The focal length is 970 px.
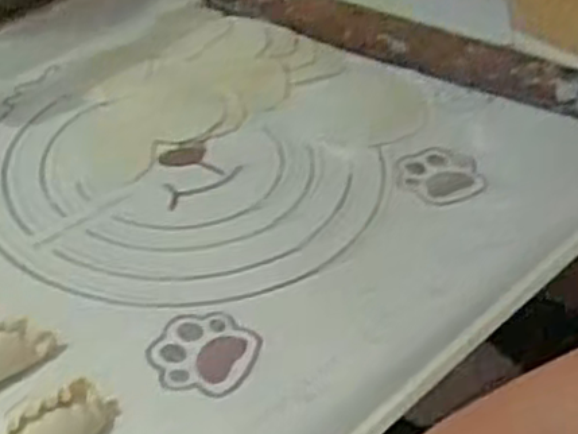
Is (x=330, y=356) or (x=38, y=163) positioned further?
(x=38, y=163)

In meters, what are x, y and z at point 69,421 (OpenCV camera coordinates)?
(-0.090, 0.084, 0.396)

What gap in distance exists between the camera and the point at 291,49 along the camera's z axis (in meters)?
0.65

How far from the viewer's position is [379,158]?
0.57 metres

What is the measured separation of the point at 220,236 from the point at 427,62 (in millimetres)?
203

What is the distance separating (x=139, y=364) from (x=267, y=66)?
0.848ft

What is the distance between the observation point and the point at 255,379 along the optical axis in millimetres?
438

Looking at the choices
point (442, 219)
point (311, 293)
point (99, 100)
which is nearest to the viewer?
point (311, 293)

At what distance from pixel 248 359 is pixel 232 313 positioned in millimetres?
31

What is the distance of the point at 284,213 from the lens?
0.53 m

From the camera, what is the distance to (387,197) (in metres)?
0.54

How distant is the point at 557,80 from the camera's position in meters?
0.60

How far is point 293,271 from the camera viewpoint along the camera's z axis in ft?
1.62

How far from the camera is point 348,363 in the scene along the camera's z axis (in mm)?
448

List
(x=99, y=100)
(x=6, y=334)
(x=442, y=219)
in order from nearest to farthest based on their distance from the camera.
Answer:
(x=6, y=334) < (x=442, y=219) < (x=99, y=100)

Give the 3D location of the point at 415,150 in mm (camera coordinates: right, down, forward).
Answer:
(73, -39, 574)

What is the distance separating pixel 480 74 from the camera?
61.3cm

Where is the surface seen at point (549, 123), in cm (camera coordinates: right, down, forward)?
(15.3, -5.5, 58.8)

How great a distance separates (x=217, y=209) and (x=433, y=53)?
0.19 meters

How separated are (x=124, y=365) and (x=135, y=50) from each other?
0.27 metres

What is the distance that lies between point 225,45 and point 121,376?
0.28 m

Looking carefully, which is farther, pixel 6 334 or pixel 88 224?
pixel 88 224

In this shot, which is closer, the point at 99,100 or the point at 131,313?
the point at 131,313
